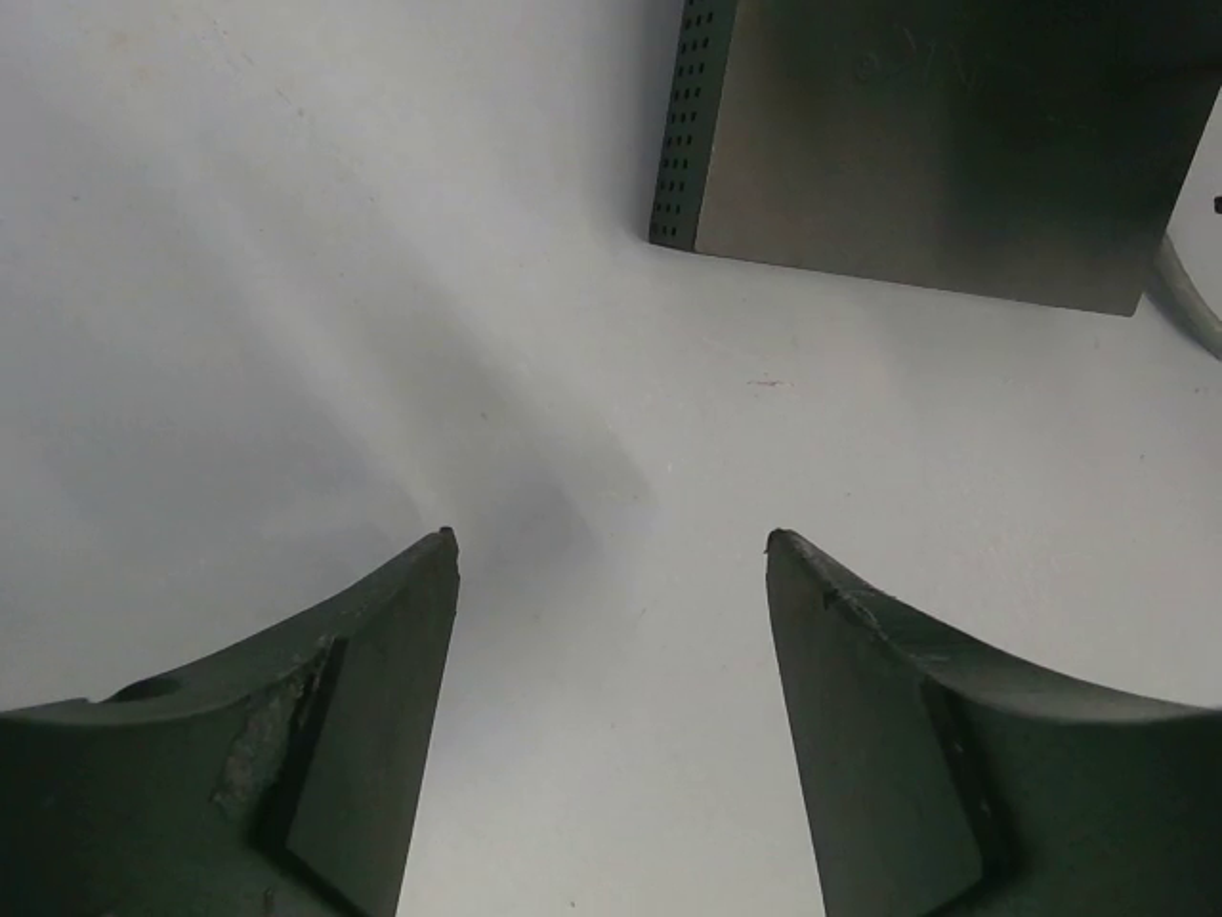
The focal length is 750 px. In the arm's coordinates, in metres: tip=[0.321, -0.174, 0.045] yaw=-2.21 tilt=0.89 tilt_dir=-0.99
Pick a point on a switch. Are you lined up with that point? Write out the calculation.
Switch: at (934, 134)
Where the gripper would land if lowered straight down: (553, 529)
Offset right in the picture ≈ 0.092 m
Offset up in the picture ≈ 0.098 m
Picture right, in the arm's axes = (cos(yaw), sin(yaw)) = (cos(-2.21), sin(-2.21)) = (-0.597, -0.803)
Picture up, in the arm's axes = (-sin(yaw), cos(yaw)) = (0.803, -0.597)
Move = offset right · picture right + offset up · picture up = 0.092 · (-0.597, -0.803) + 0.098 · (0.803, -0.597) = (0.024, -0.132) m
New position = tip + move = (0.321, -0.174) + (0.024, -0.132) = (0.345, -0.306) m
Distance to move = √(0.024² + (-0.132)²) = 0.134 m
Lined up (within 0.02 m)? 0.134 ≥ 0.02, so no
